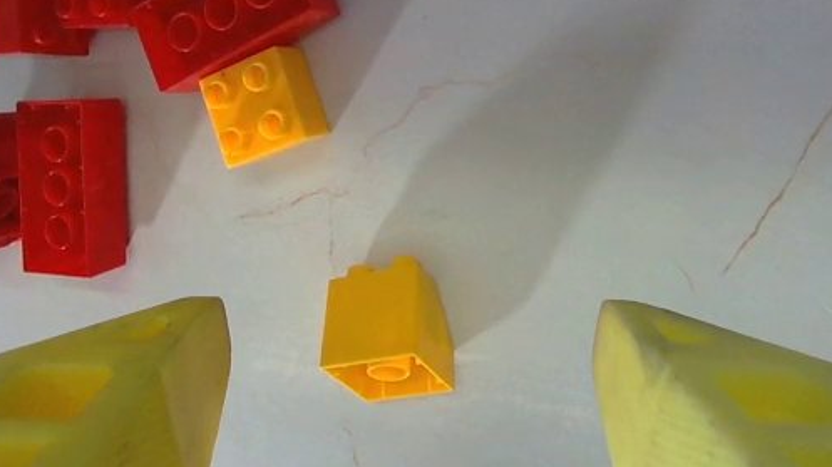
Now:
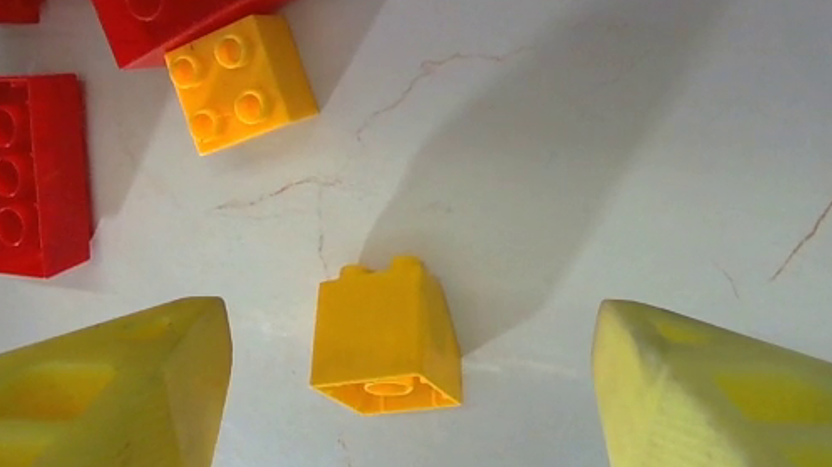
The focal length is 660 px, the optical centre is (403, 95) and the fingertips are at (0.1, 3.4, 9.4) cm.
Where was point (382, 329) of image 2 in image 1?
[383, 319]
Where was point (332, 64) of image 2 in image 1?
[342, 89]
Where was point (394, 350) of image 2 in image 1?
[393, 337]
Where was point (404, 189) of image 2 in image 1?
[404, 199]
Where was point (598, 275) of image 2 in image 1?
[573, 272]
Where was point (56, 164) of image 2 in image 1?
[100, 177]
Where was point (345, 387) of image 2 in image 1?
[350, 368]
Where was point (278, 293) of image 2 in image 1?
[292, 293]
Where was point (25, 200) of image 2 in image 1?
[73, 208]
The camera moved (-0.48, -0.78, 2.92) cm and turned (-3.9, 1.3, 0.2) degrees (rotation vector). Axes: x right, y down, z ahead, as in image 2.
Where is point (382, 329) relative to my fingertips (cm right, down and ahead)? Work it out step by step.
In image 1: (383, 319)
Lens distortion: small
Without the rotation = (383, 319) rotated by (3.9, -1.3, -0.2) degrees = (369, 270)
Shift in y = 270 - 329 = -59 px
Pixels from centre = 270 - 95 = 175 px
Depth = (focal length * move down - pixels from centre * move ahead) / shift = (660 * (-0.78) - 175 * 2.92) / (-59) = (-514.8 - 511) / (-59) = -1025.8 / (-59) = 17.4 cm
Right of the camera = (x - centre x) * depth / focal length = (382 - 403) * 17.4 / 660 = -0.6 cm
Down from the camera = (y - centre y) * depth / focal length = (329 - 95) * 17.4 / 660 = 6.2 cm
Offset = (right, down, depth) - fingertips = (-0.6, 6.2, 17.4) - (0.1, 3.4, 9.4) = (-0.7, 2.8, 8.0) cm
Would the fingertips close on that exact spot? no
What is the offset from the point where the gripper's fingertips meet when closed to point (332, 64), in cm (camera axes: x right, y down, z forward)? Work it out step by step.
In image 1: (342, 89)
Lens distortion: small
Without the rotation = (342, 89) rotated by (3.9, -1.3, -0.2) degrees = (327, 44)
Shift in y = 44 - 64 = -20 px
Pixels from centre = 44 - 95 = -51 px
Depth = (focal length * move down - pixels from centre * move ahead) / shift = (660 * (-0.78) - (-51) * 2.92) / (-20) = (-514.8 - (-148.92)) / (-20) = -365.88 / (-20) = 18.3 cm
Right of the camera = (x - centre x) * depth / focal length = (332 - 403) * 18.3 / 660 = -2.0 cm
Down from the camera = (y - centre y) * depth / focal length = (64 - 95) * 18.3 / 660 = -0.9 cm
Offset = (right, down, depth) - fingertips = (-2.0, -0.9, 18.3) - (0.1, 3.4, 9.4) = (-2.1, -4.3, 8.9) cm
Would the fingertips close on that exact spot? no
